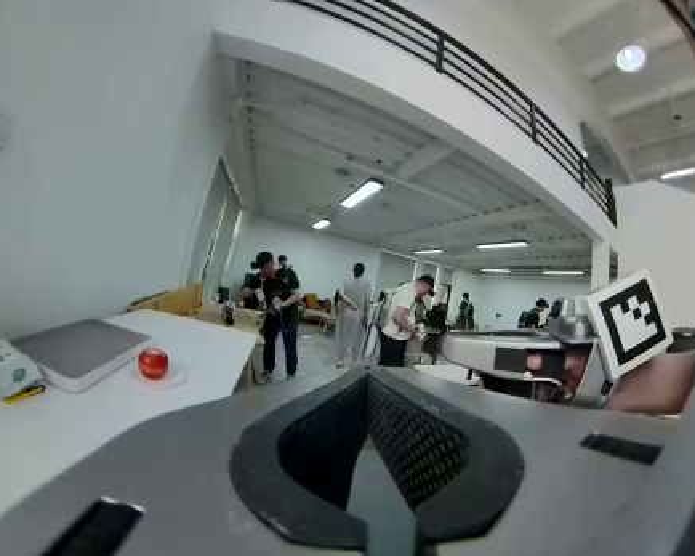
measured depth of the small pale saucer at 167,380:
0.53 metres.
range to point 478,55:
1.78 metres.
point 409,145 range from camera:
2.28 metres.
the small pale saucer at 167,380 to point 506,388 straight line:
0.72 metres.
